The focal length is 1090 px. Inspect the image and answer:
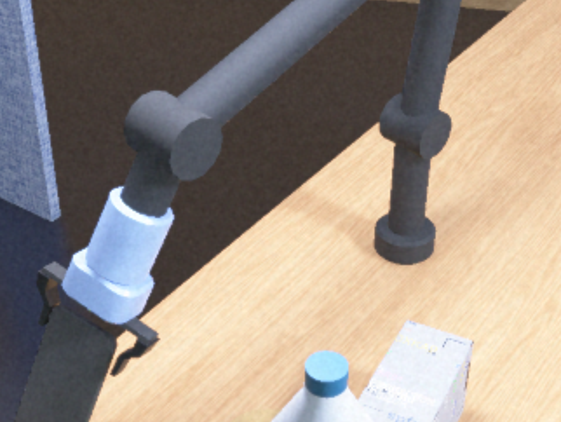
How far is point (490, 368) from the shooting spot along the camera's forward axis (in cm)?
118.8

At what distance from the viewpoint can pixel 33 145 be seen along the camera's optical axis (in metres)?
2.755

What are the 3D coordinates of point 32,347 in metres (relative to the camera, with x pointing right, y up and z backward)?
(-0.568, -0.313, -2.489)

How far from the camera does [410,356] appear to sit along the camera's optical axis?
3.481 feet

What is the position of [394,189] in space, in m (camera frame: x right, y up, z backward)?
(0.136, 0.026, -1.297)

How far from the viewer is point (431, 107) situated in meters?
1.224

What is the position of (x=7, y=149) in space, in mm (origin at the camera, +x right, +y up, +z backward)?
(-708, 160, -2831)

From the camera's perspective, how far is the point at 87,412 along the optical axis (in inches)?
40.35

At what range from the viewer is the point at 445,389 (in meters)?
1.025

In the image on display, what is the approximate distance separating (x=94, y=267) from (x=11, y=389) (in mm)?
1530

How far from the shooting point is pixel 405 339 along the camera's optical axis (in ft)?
3.547

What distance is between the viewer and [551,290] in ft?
4.256

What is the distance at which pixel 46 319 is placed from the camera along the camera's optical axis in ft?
3.335
